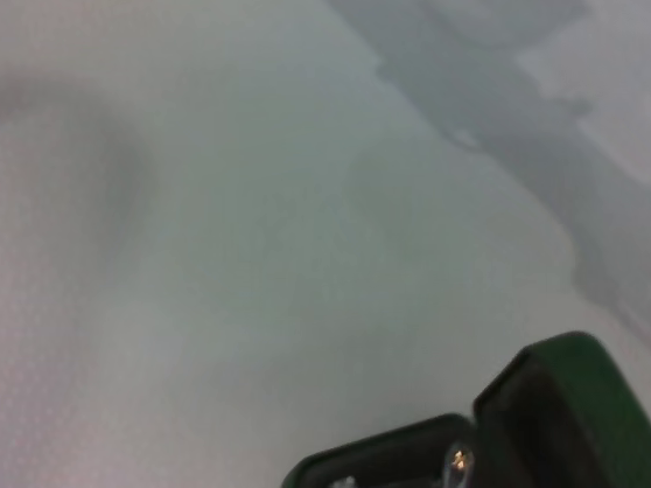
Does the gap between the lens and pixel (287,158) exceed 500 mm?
No.
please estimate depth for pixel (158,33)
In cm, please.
Roughly 28.4 cm.
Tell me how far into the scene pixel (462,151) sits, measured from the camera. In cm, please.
Roughly 30.3 cm.
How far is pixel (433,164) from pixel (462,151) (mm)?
Roughly 18 mm.
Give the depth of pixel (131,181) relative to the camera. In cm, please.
Roughly 24.4 cm.
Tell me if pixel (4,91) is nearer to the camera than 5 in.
No.
